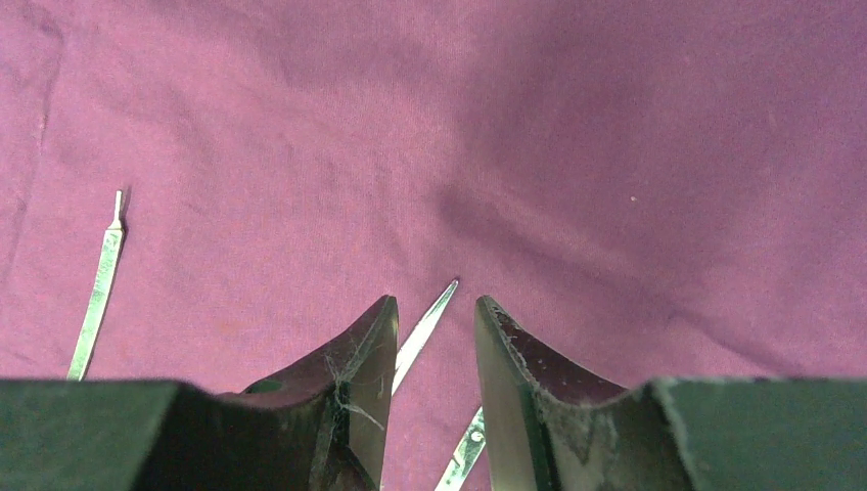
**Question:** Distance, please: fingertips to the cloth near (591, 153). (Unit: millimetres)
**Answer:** 96 mm.

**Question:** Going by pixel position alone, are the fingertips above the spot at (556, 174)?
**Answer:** No.

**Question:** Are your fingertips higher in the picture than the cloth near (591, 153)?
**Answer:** No.

